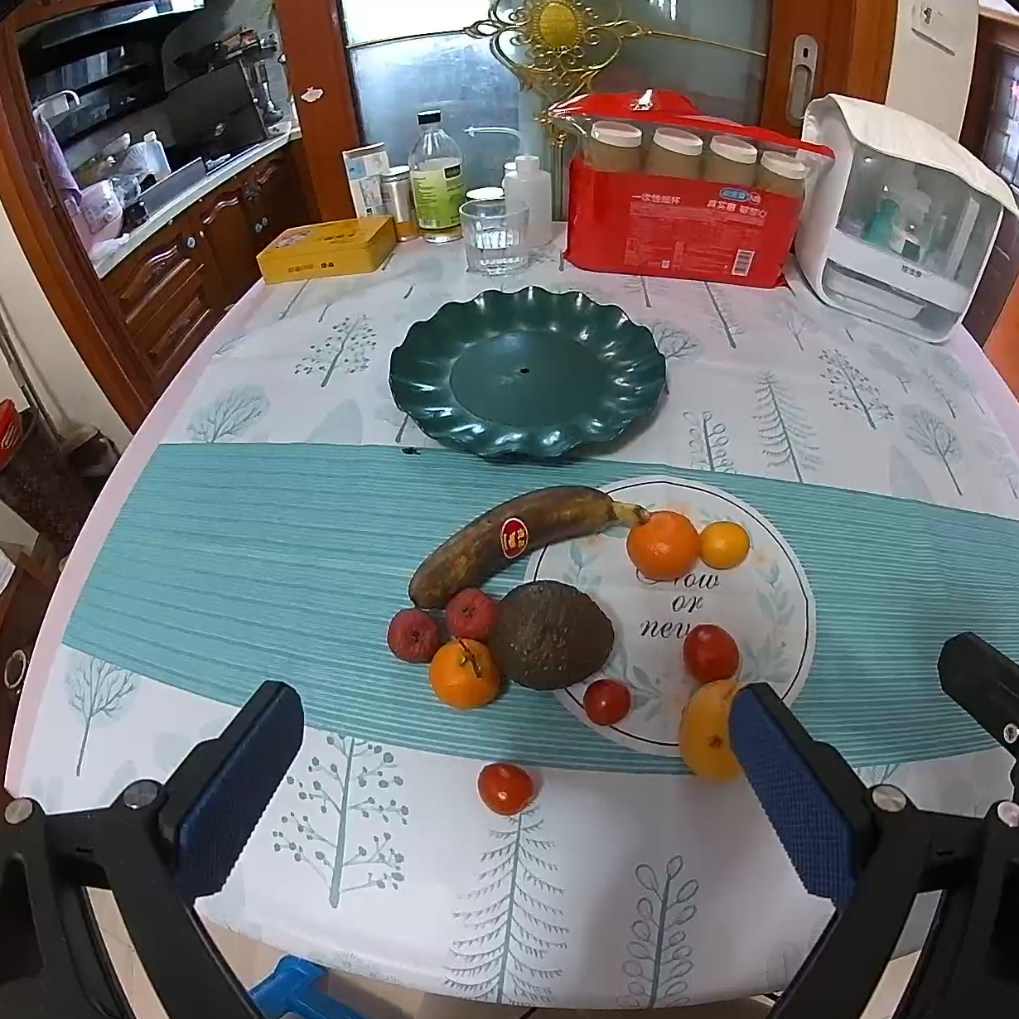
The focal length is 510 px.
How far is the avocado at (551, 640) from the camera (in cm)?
27.6
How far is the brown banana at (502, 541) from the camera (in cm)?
32.6
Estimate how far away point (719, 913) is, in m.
0.214
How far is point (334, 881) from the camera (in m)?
0.234
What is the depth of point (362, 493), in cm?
38.3
